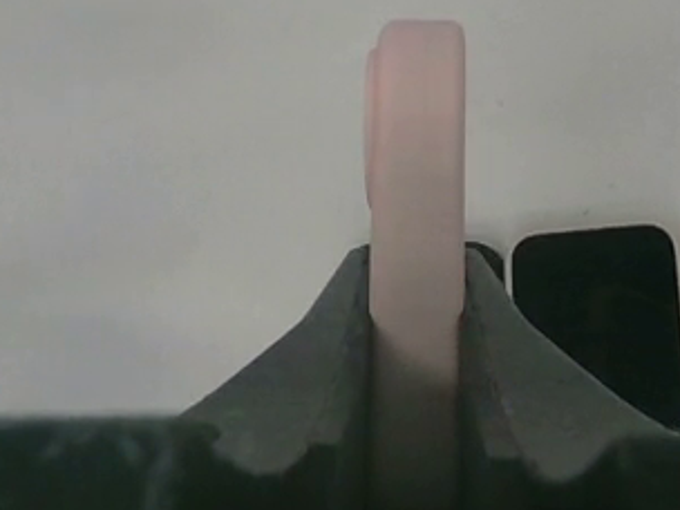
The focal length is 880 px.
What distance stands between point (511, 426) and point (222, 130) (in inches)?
16.09

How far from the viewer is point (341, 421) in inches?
3.20

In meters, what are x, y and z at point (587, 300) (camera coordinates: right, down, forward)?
(0.102, 0.019, 0.355)

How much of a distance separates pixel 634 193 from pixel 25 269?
33.8cm

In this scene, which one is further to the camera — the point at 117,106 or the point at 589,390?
the point at 117,106

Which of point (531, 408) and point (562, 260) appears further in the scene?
point (562, 260)

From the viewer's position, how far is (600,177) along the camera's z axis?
37.1 centimetres

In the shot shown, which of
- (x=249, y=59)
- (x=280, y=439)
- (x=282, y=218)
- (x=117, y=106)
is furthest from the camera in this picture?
(x=117, y=106)

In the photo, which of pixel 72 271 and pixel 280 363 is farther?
pixel 72 271

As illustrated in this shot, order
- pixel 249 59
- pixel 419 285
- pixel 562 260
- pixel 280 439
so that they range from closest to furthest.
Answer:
pixel 280 439, pixel 419 285, pixel 562 260, pixel 249 59

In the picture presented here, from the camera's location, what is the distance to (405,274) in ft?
0.386

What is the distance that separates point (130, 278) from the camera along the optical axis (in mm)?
478

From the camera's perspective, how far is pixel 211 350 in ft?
1.464

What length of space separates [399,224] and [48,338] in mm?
414

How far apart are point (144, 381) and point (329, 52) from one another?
0.192 meters

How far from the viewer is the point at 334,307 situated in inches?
4.49

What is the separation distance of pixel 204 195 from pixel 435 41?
352 mm

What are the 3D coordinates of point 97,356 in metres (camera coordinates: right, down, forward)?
(-0.126, 0.052, 0.478)

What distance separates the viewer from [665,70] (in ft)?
1.200

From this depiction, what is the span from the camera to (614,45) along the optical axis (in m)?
0.378

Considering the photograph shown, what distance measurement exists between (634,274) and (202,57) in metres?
0.266

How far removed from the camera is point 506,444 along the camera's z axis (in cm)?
7.0

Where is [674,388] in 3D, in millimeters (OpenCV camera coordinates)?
(130, 52, 334)
